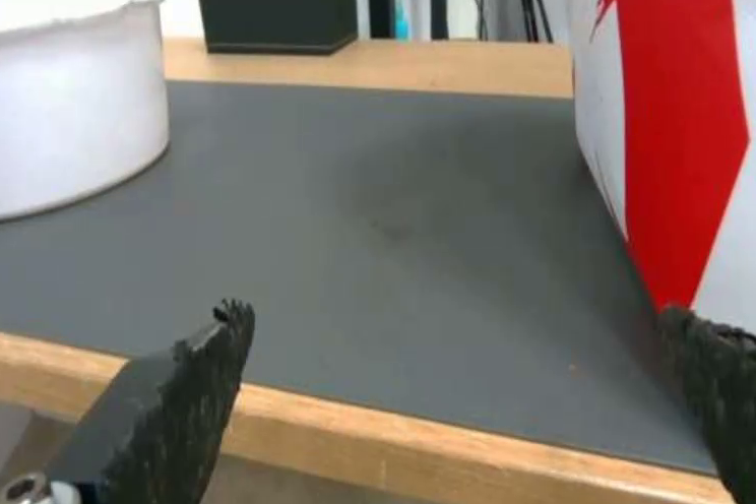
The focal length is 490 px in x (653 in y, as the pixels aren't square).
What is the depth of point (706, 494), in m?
0.18
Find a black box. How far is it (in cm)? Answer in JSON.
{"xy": [262, 3], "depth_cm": 69.1}
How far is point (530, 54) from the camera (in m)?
0.68
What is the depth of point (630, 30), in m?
0.18
